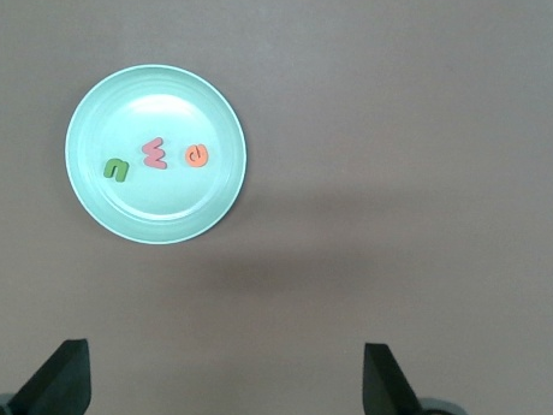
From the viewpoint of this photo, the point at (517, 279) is 584 millimeters away.
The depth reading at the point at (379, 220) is 560 millimeters.
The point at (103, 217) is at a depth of 520 millimeters.
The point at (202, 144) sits 524 millimeters from the camera.
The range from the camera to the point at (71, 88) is 510 millimeters.
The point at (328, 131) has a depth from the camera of 535 millimeters.
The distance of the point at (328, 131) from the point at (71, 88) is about 296 millimeters.
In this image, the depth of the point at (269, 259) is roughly 563 millimeters.
